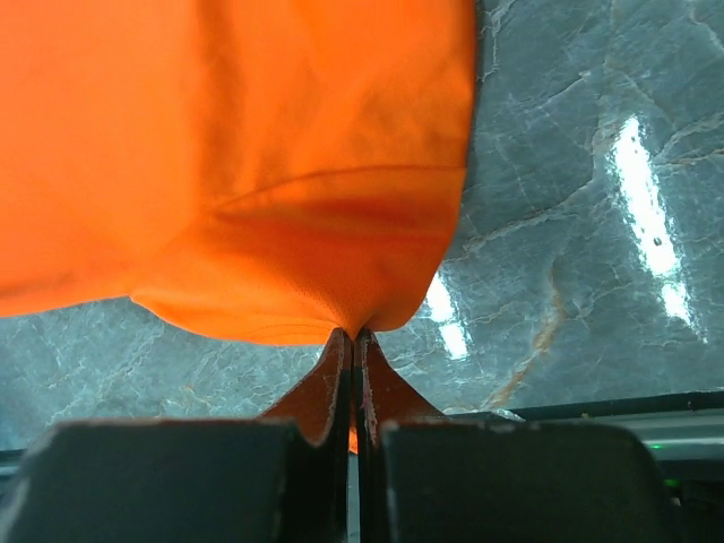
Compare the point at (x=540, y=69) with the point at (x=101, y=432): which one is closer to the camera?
The point at (x=101, y=432)
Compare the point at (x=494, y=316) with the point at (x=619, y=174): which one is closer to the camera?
The point at (x=619, y=174)
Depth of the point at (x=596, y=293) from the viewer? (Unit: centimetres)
18.0 cm
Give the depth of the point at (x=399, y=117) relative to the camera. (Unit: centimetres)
18.0 cm
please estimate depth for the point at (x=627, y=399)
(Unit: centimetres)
19.0 cm
